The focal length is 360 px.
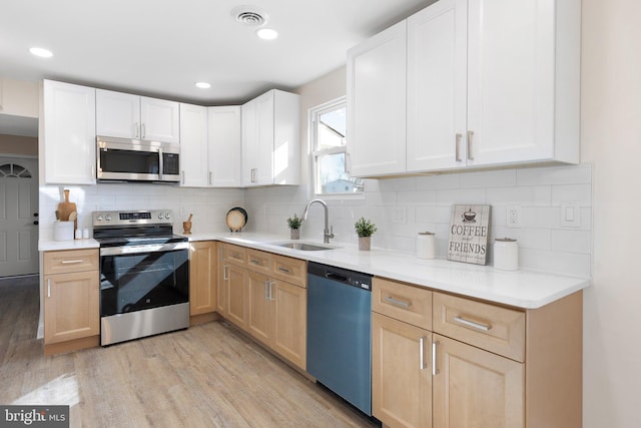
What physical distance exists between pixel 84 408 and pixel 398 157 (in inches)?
95.0

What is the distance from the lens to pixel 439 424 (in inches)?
63.3

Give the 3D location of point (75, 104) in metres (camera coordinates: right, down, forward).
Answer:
(-2.22, -0.99, 3.29)

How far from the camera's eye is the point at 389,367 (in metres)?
1.84

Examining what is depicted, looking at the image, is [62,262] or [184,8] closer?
[184,8]

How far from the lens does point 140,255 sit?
3.27 m

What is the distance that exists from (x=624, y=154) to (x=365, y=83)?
56.6 inches

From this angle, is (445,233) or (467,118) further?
(445,233)

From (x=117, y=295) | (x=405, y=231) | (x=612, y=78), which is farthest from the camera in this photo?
(x=117, y=295)

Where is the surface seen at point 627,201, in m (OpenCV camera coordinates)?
(1.30, -0.05, 1.54)

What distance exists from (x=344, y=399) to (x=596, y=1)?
246 centimetres

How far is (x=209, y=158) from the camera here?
4.02 m

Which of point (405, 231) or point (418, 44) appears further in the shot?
point (405, 231)

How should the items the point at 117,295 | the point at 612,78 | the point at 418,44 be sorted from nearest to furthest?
the point at 612,78 < the point at 418,44 < the point at 117,295

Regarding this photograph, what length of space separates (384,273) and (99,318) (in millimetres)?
2612

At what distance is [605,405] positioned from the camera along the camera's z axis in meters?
1.61

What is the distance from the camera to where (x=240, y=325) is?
10.7 feet

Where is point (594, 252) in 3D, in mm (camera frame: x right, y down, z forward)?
(1239, 172, 1643)

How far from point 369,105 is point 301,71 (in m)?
1.13

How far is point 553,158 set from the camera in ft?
5.02

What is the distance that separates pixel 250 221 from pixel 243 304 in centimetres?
147

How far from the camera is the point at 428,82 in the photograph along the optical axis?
1986 millimetres

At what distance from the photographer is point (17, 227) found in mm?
5922
